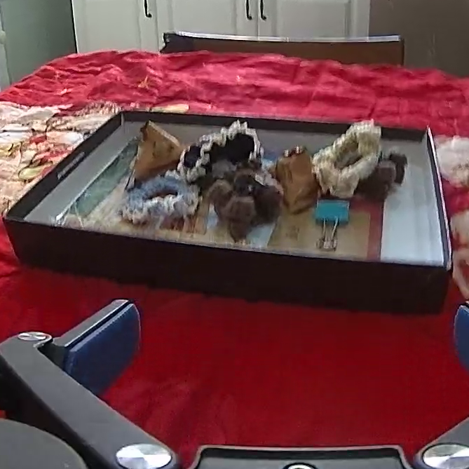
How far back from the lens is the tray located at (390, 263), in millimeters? about 310 mm
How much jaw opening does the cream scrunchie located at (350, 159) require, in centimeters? about 6.4 cm
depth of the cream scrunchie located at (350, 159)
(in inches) about 17.4 in
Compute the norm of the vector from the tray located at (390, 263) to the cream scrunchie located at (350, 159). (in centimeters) about 14.8 cm
